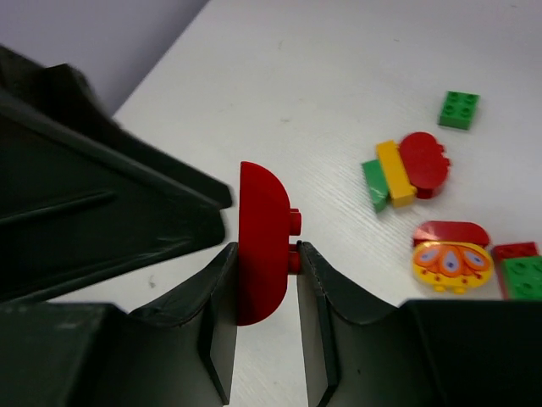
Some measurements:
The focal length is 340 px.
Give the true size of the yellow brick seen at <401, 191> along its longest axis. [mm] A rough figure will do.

I make the yellow brick seen at <401, 191> about 67mm.

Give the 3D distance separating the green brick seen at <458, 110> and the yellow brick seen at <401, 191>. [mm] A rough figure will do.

109mm

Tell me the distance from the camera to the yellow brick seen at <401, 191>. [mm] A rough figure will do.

The yellow brick seen at <401, 191> sits about 322mm away.

